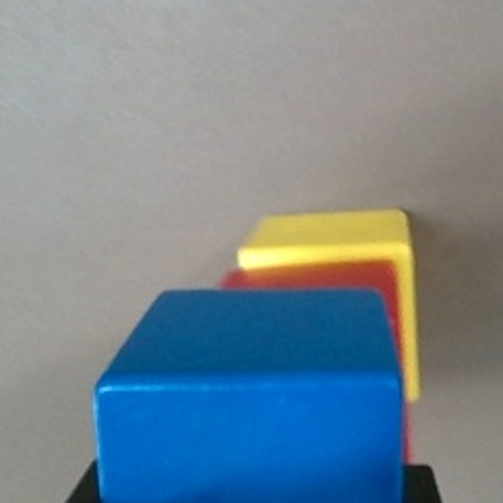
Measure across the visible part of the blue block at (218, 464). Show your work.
Real size ≈ 5.0 cm
Opposite edges: (98, 464), (402, 464)
Apparent size = 402 − 98 = 304 px
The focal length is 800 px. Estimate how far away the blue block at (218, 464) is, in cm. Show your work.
Depth = focal length × real size / apparent size = 800 × 5.0 / 304 = 13.2 cm
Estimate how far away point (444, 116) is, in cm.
26.7
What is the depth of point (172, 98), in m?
0.273
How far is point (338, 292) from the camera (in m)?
0.174
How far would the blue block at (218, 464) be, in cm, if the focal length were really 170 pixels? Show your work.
Depth = focal length × real size / apparent size = 170 × 5.0 / 304 = 2.8 cm
